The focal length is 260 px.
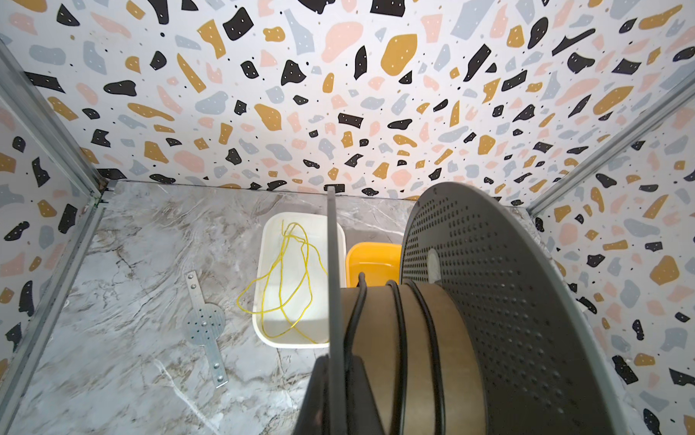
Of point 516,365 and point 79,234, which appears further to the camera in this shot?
point 79,234

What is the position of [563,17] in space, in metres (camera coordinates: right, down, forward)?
(0.346, -0.300, 0.435)

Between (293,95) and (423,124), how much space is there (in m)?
0.277

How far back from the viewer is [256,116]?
0.494 m

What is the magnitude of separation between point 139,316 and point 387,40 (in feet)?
1.946

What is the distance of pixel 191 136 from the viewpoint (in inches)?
19.94

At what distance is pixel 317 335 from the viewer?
473 mm

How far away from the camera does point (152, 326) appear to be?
0.421 metres

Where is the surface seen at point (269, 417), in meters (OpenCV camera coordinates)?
(-0.125, 0.296, 0.395)

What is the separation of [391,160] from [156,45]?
0.474 m

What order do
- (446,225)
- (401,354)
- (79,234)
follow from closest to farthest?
1. (401,354)
2. (446,225)
3. (79,234)

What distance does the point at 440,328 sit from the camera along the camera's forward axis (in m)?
0.116

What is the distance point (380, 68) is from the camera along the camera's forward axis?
458 mm

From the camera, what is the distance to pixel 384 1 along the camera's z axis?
0.384 metres

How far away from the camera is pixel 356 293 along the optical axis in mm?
130

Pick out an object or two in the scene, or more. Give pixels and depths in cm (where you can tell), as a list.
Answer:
- thin black cable (400, 343)
- grey perforated plastic spool (496, 304): 9.5 cm

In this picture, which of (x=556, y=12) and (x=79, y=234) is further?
(x=79, y=234)

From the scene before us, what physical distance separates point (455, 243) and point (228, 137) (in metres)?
0.517
